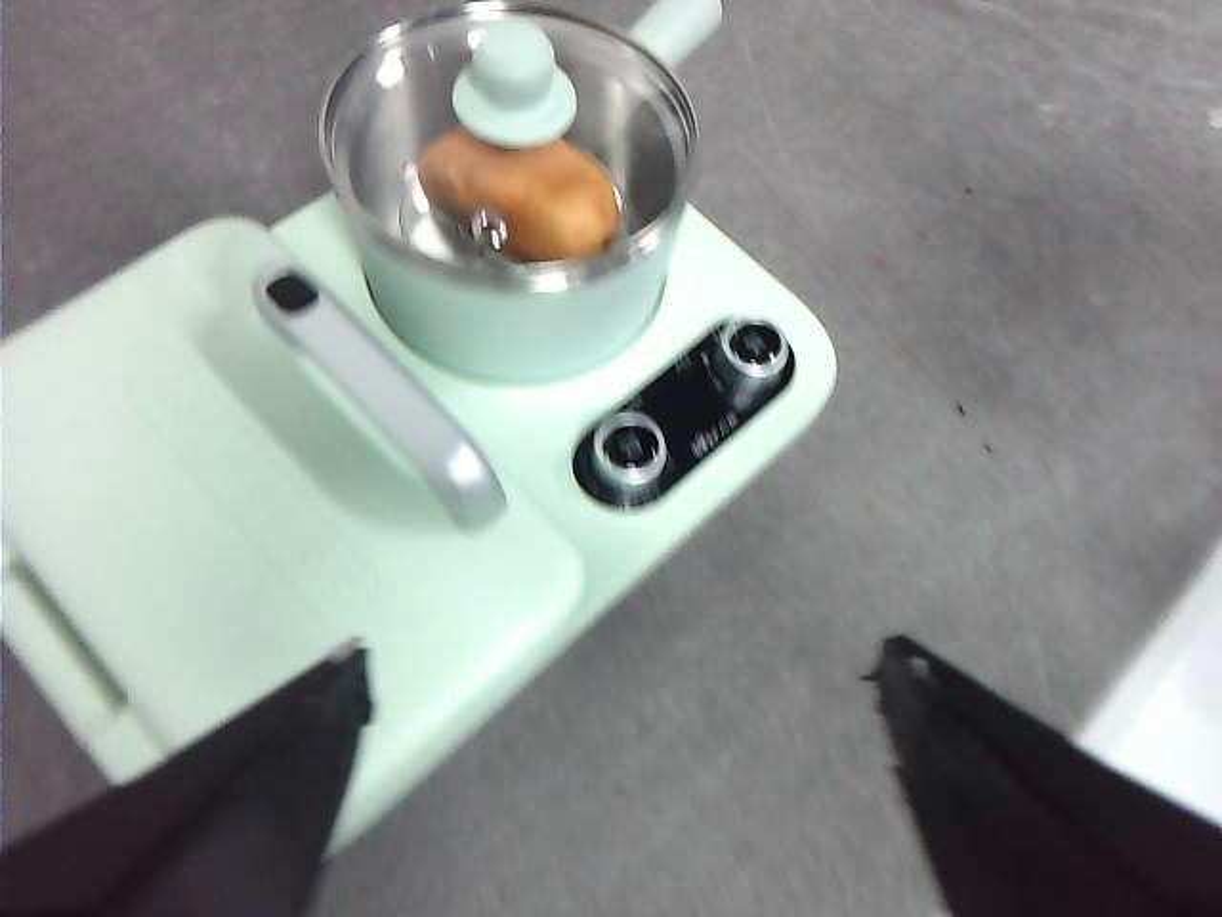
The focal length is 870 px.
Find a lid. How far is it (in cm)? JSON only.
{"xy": [508, 119], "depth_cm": 35.4}
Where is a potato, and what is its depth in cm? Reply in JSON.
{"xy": [520, 195], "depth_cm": 37.5}
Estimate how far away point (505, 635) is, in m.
0.343
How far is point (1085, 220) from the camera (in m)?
0.567
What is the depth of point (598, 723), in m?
0.417
